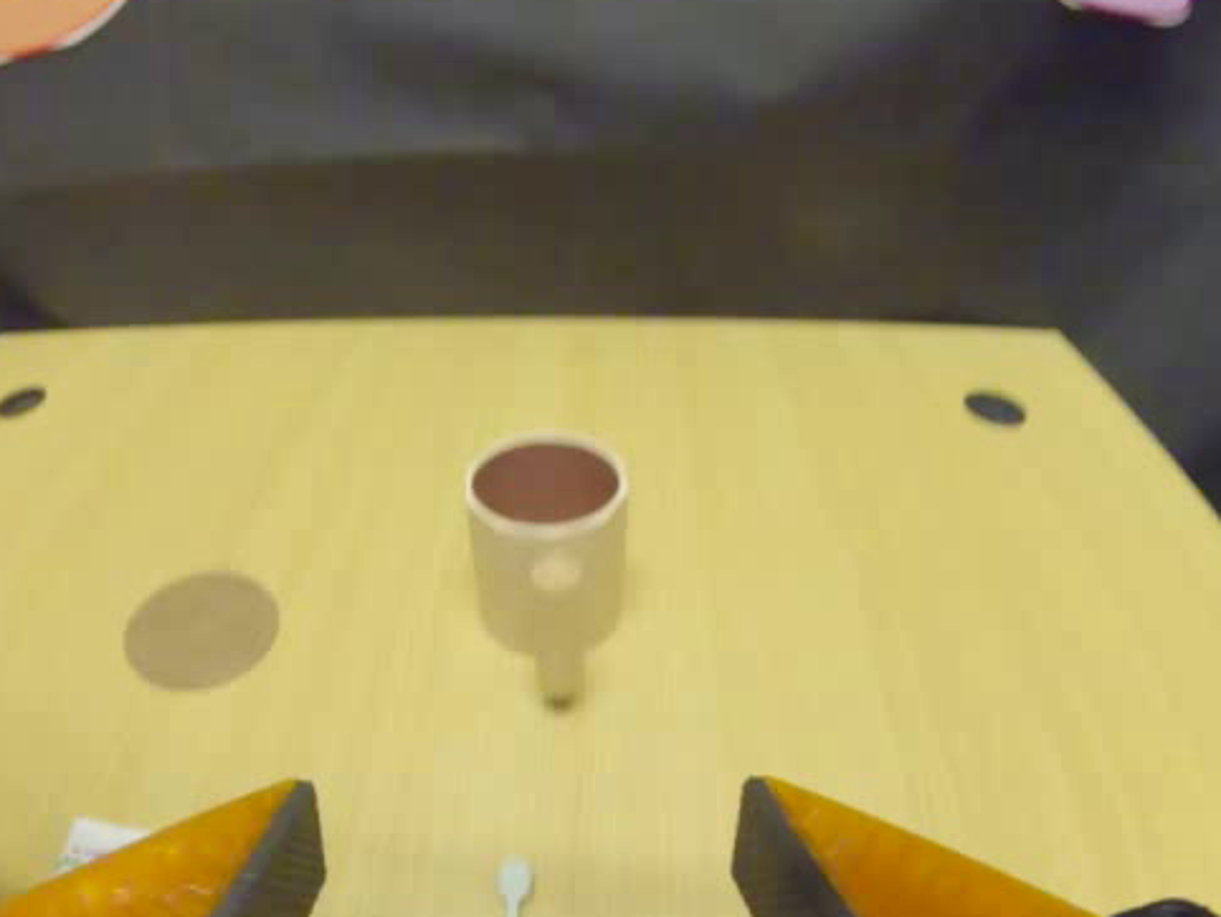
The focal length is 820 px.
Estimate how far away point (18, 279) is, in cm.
73.6
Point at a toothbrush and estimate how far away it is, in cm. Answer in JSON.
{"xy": [520, 875], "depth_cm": 30.5}
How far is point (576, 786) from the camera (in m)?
0.346
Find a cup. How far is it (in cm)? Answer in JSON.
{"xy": [543, 482], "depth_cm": 43.1}
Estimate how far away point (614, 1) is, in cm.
52.7
